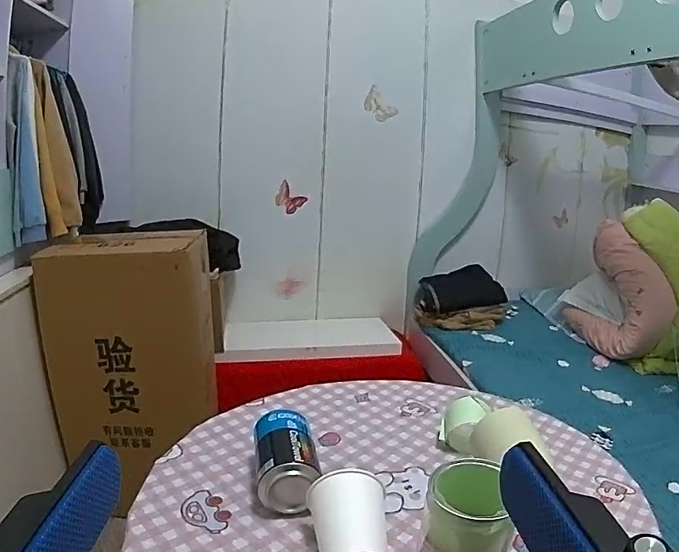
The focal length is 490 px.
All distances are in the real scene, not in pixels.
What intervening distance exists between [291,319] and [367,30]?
1.209 meters

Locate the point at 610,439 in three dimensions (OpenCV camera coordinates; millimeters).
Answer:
(688, 393, 1026)

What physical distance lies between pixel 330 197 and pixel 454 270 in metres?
0.609

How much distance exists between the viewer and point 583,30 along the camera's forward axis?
1.136m

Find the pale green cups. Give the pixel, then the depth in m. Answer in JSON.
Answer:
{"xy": [491, 429], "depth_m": 0.478}

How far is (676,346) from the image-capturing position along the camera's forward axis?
52.42 inches

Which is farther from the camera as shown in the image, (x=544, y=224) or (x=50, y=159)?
(x=544, y=224)

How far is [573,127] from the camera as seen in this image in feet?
6.436

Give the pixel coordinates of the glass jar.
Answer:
(456, 551)

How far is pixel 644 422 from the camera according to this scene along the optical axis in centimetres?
108.6

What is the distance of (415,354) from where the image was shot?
176.3 cm

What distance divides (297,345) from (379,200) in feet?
2.169

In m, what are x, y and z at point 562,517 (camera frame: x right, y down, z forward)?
(0.044, 0.045, 0.077)

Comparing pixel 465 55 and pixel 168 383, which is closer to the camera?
pixel 168 383

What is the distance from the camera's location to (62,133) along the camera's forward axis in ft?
4.118

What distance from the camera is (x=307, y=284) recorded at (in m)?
1.932

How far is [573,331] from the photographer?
1.757m

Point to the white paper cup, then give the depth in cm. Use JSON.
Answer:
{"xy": [350, 527], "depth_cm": 35.0}

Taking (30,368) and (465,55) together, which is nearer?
(30,368)

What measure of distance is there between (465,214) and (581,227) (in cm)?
63.6

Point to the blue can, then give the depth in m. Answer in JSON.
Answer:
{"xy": [283, 461], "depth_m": 0.425}
